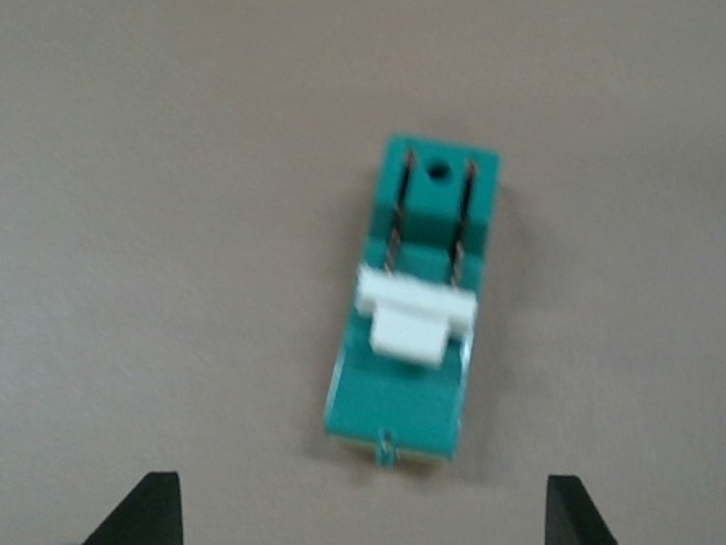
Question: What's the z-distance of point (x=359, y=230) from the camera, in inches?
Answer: 10.4

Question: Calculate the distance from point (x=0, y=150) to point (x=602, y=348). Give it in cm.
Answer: 26.7

